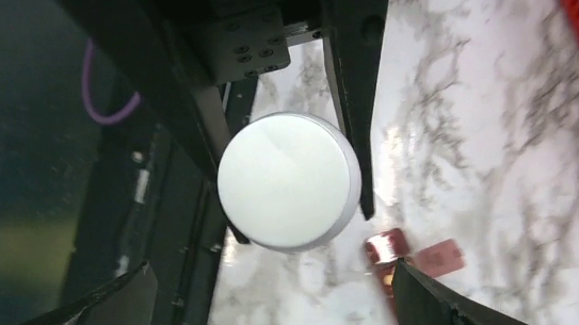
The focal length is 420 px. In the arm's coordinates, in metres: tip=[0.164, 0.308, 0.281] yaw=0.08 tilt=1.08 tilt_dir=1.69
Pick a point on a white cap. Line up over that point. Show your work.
White cap: pixel (290, 171)
Spot straight below the gripper: (305, 299)
Offset right in the picture ≈ 0.009 m (as if seen from straight overhead; perspective puts the point's pixel left of the landing spot)
Offset up in the picture ≈ 0.027 m
Picture right, in the arm's axes = (cos(yaw), sin(yaw)) = (cos(0.08), sin(0.08)) = (0.997, 0.080)
Picture up, in the arm's axes = (-sin(yaw), cos(yaw)) = (-0.080, 0.997)
Move = offset right × picture right + offset up × picture up = 0.009 × (0.997, 0.080) + 0.027 × (-0.080, 0.997) = (0.007, 0.028) m
Target = tip + move = (0.164, 0.308) + (0.007, 0.028) = (0.171, 0.336) m
Distance to move = √(0.007² + 0.028²) = 0.029 m
Lined up before moving (within 0.02 m)? 0.029 ≥ 0.02, so no
